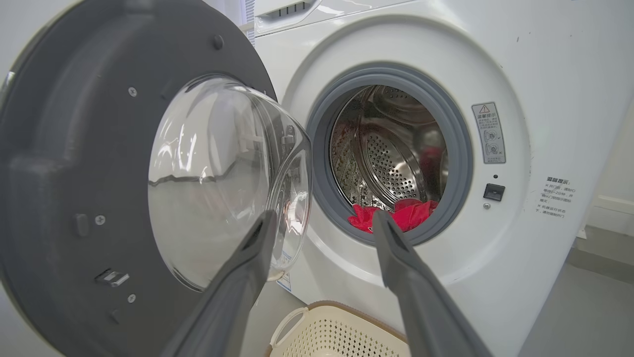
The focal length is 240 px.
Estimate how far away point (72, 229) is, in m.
0.159
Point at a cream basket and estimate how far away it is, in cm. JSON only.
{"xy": [342, 335], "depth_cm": 57.9}
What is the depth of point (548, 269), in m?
0.300
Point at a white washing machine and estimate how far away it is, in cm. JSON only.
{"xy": [520, 75], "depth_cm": 26.6}
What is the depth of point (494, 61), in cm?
28.0
